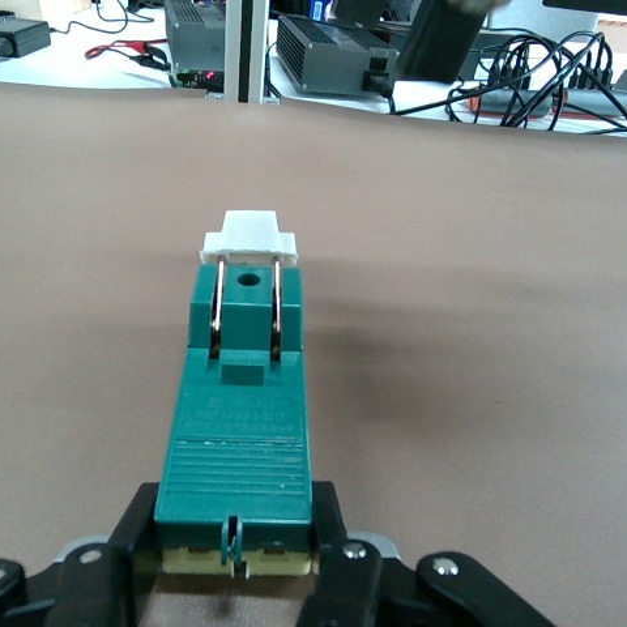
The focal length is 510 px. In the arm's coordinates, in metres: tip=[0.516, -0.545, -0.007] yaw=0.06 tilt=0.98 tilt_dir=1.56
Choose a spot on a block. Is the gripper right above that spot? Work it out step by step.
Block: pixel (241, 418)
Spot straight below the gripper: (237, 510)
Gap right in the image: about -0.001 m
Gap up in the image: about 0.015 m
Image right, in the arm's axes = (cos(yaw), sin(yaw)) = (cos(0.06), sin(0.06)) = (0.998, 0.060)
Image up, in the arm's axes = (-sin(yaw), cos(yaw)) = (-0.060, 0.998)
Move = gap right * image right + gap up * image up = -0.001 * (0.998, 0.060) + 0.015 * (-0.060, 0.998) = (-0.002, 0.015) m
New position = tip + move = (0.516, -0.545) + (-0.002, 0.015) = (0.514, -0.530) m
Distance to move = sqrt((-0.002)^2 + 0.015^2) = 0.015 m
Lined up (within 0.02 m)? 0.015 < 0.02, so yes
